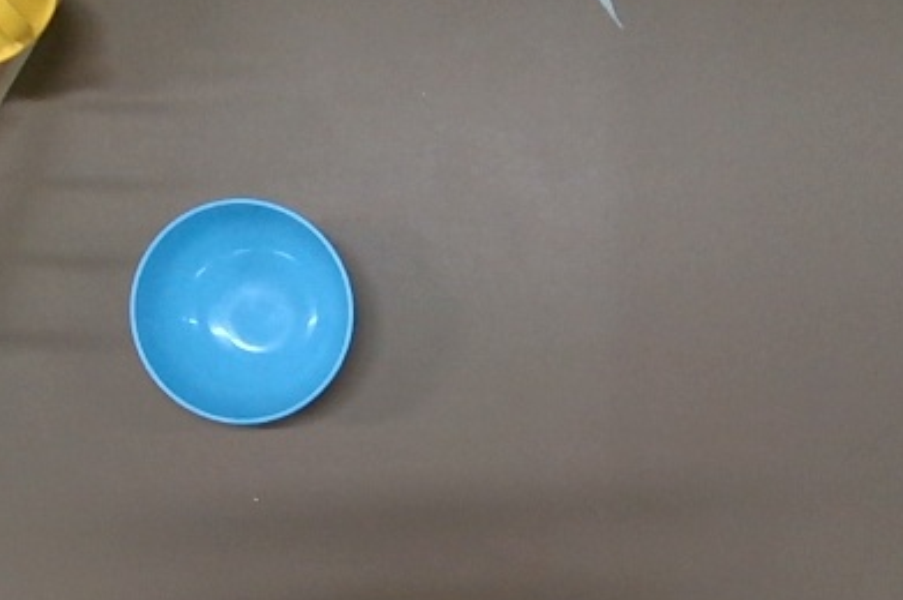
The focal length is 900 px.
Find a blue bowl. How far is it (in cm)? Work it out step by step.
Pixel: (241, 289)
Opposite edges: (241, 199), (241, 423)
Apparent size = 423 - 199 = 224 px
Actual size ~ 13.7 cm
Distance from the camera = focal length * actual size / apparent size = 900 * 13.7 / 224 = 55.0 cm
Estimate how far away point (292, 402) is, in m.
0.553
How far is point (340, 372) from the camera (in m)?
0.585
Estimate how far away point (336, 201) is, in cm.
57.6
